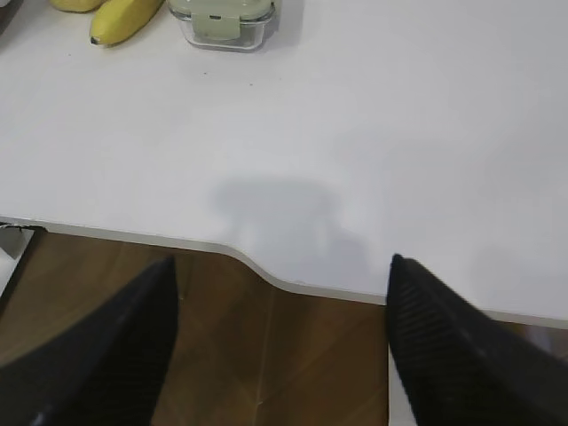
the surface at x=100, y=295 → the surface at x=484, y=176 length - 98.7 centimeters
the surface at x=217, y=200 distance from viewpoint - 36.7 centimeters
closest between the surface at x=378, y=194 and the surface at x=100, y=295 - the surface at x=378, y=194
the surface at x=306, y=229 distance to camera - 35.6 centimeters
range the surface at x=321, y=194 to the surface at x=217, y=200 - 8.9 centimeters
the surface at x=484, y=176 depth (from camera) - 38.8 centimeters
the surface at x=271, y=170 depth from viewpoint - 38.5 centimeters
